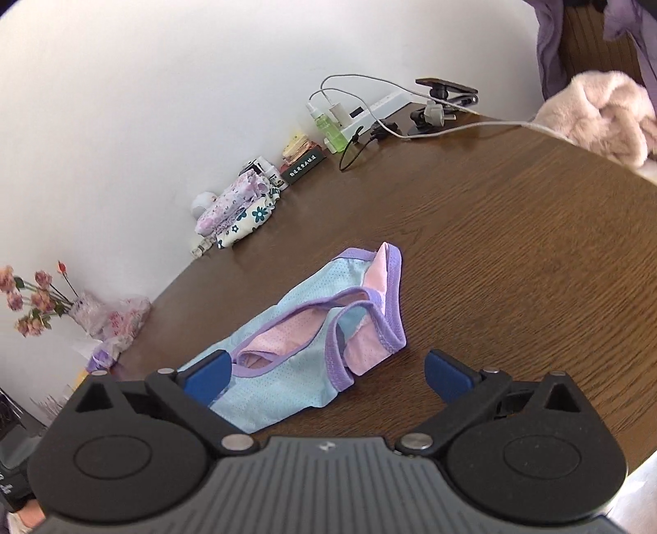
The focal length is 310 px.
1. Please compute the straight-line distance between the surface at [74, 352] and the surface at [280, 113]. (Unit: inches) Number only.
39.2
2. How far does the camera sit from the surface at [388, 344], in inches? Number only.
7.1
3. What's the z-distance of the surface at [287, 420] from the camera, in inches? Number only.
7.8
